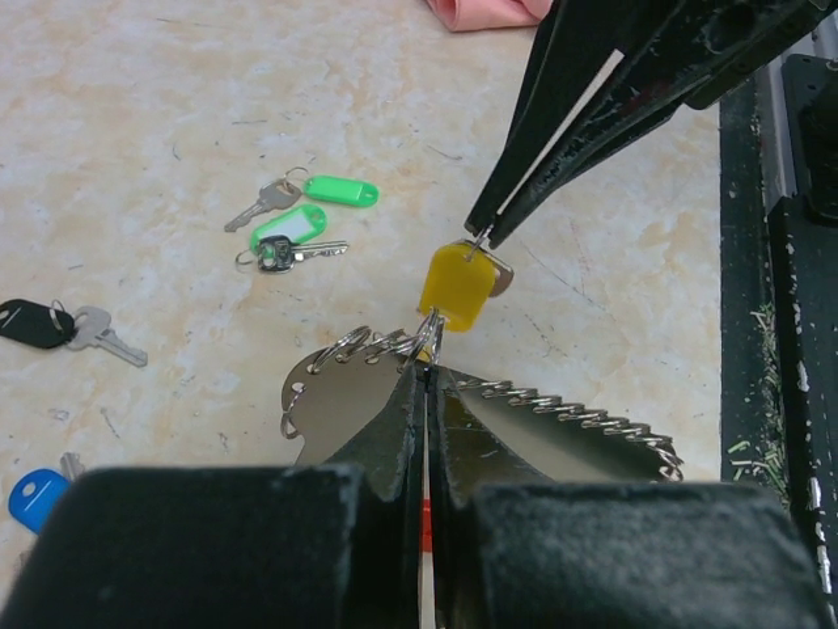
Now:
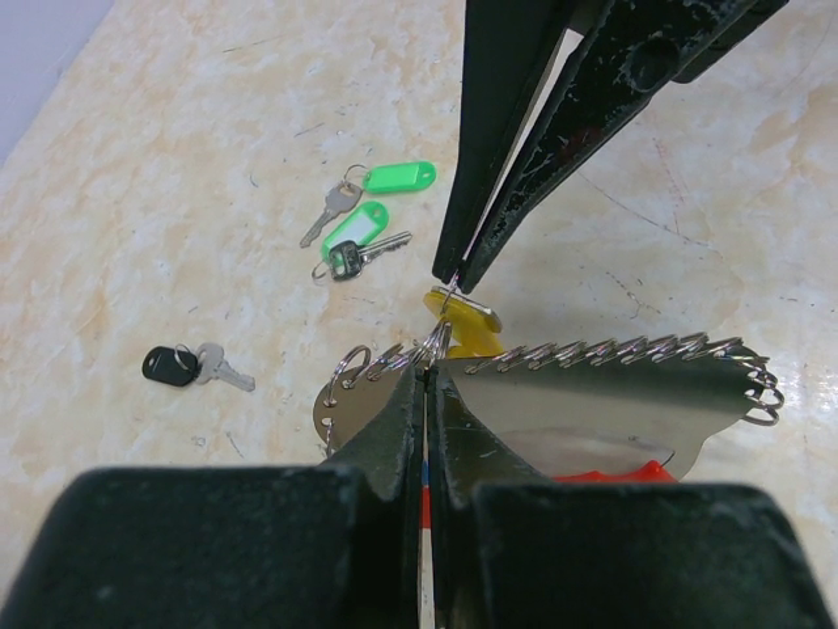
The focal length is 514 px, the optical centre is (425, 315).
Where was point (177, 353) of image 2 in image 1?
[54, 311]
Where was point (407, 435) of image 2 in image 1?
on the gripper
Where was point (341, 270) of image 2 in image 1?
[269, 262]
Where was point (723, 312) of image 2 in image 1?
[614, 364]
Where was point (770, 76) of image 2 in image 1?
[653, 195]
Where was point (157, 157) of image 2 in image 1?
[51, 96]
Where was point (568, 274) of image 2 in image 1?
[493, 310]
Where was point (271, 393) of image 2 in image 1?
[167, 373]
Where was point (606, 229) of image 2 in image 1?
[527, 280]
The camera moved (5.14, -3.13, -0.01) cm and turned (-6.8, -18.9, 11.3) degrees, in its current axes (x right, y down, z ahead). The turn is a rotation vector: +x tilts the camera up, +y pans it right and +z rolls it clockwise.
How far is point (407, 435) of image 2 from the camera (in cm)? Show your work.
Same point in image 1: it moves with the camera, so can't triangulate
Estimated depth ≈ 9.4 cm
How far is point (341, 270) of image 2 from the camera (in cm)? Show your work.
Same point in image 1: (269, 262)
Lens distortion: small
Without the rotation = (269, 262) rotated by (6.8, 18.9, -11.3) degrees = (428, 218)
Shift in x = 428 - 341 = 87 px
Pixels from centre = 428 - 425 = 3 px
Depth = (focal length * move right - pixels from centre * move ahead) / shift = (514 * 5.14 - 3 * (-0.01)) / 87 = (2641.96 - (-0.03)) / 87 = 2641.99 / 87 = 30.4 cm
